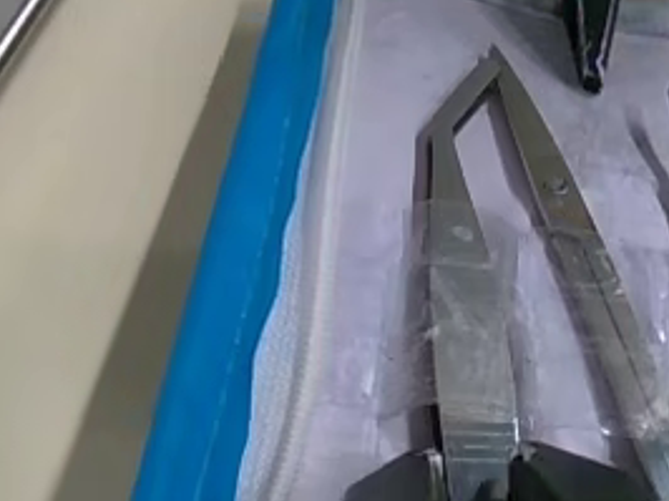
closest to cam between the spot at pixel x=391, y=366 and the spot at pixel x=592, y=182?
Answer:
The spot at pixel x=391, y=366.
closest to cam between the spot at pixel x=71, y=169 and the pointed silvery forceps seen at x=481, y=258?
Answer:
The pointed silvery forceps seen at x=481, y=258.
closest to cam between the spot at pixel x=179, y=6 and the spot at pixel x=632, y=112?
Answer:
The spot at pixel x=632, y=112.
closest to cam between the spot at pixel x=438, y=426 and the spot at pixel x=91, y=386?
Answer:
The spot at pixel x=438, y=426.
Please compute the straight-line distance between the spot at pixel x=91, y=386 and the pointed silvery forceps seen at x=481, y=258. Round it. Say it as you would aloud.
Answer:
Six centimetres.
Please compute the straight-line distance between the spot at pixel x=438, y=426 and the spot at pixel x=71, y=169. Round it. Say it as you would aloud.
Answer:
Nine centimetres.
